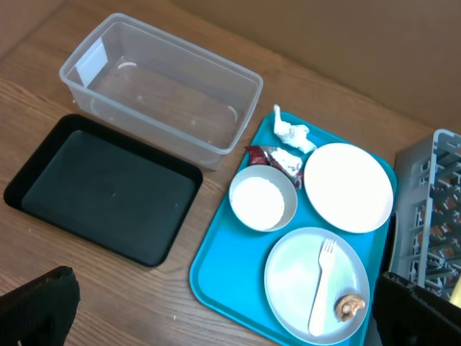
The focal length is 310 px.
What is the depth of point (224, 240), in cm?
53.7
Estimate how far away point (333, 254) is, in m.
0.556
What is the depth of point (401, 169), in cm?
64.0
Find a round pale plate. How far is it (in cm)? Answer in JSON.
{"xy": [293, 267], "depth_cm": 53.5}
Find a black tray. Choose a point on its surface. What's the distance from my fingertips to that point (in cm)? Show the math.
Where the fingertips would meet: pixel (223, 284), depth ≈ 9.5 cm
Black tray: pixel (98, 184), depth ≈ 53.9 cm
Forward = object depth − fingertip depth = 53.9 − 9.5 = 44.4 cm
Right of the fingertips ≈ -22.1 cm
Down from the fingertips ≈ -1.6 cm
Total distance = √(forward² + right² + down²) = √(44.4² + (-22.1)² + (-1.6)²) = 49.6 cm
